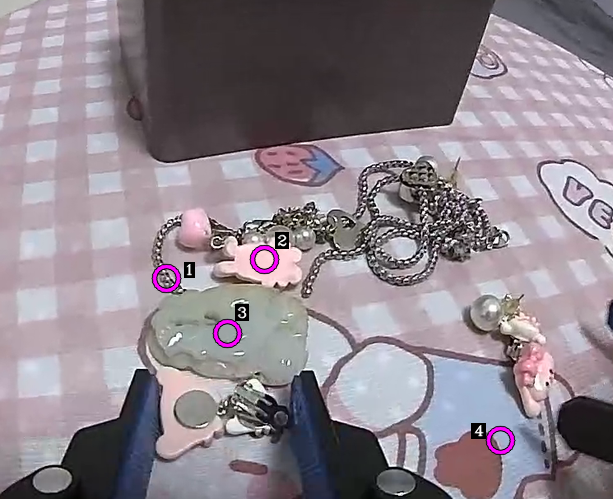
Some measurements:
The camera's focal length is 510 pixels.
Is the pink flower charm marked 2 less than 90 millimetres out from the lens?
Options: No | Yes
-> No
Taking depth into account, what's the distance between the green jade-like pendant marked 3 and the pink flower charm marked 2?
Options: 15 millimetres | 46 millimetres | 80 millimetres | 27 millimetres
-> 27 millimetres
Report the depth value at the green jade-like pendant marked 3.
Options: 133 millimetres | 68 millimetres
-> 133 millimetres
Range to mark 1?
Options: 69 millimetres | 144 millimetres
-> 144 millimetres
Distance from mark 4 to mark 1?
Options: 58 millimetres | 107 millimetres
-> 107 millimetres
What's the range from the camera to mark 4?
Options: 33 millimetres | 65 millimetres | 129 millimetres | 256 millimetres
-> 129 millimetres
